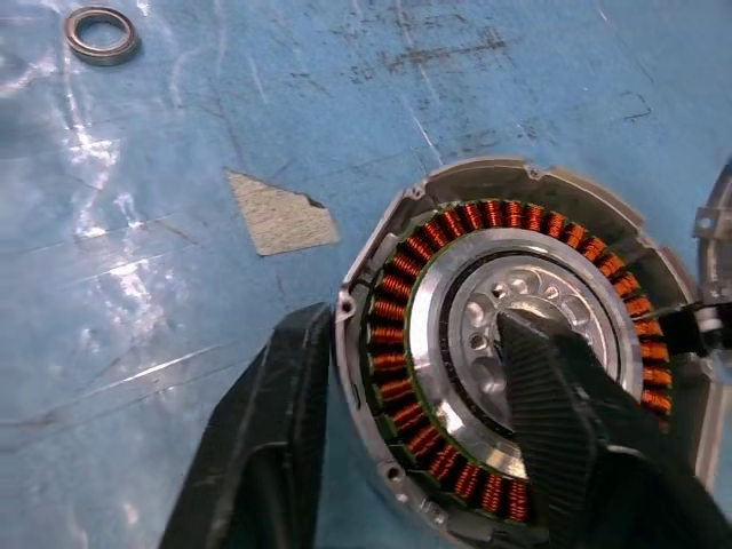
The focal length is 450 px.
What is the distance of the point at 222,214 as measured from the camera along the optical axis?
0.426 ft

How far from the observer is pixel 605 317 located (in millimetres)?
113

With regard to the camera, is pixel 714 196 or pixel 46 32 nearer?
pixel 714 196

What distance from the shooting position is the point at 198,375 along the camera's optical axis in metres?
0.113

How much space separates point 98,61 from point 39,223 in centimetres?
5.6

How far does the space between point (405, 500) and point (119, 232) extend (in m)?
0.099

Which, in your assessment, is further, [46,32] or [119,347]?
[46,32]

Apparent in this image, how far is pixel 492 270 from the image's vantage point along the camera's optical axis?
11.2 centimetres

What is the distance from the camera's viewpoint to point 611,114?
0.186m

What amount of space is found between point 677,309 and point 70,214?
16.2cm

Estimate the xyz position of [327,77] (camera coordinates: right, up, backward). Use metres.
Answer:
(-0.012, 0.070, -0.158)

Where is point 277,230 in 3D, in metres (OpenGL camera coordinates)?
(-0.025, 0.013, -0.132)

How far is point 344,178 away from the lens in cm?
14.4

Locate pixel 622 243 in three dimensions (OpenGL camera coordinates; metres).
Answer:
(0.073, 0.009, -0.125)

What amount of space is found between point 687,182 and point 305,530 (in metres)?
0.195

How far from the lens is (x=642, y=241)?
12.2 centimetres

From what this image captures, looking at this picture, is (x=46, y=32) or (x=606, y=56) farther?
(x=606, y=56)

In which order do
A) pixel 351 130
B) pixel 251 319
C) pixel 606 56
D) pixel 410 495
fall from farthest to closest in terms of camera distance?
pixel 606 56
pixel 351 130
pixel 251 319
pixel 410 495

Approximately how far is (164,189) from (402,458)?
9.7cm

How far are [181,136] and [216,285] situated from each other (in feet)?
0.162

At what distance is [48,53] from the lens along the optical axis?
13.5 cm

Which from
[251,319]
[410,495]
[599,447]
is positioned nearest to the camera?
[599,447]

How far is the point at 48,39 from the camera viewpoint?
13.7 cm
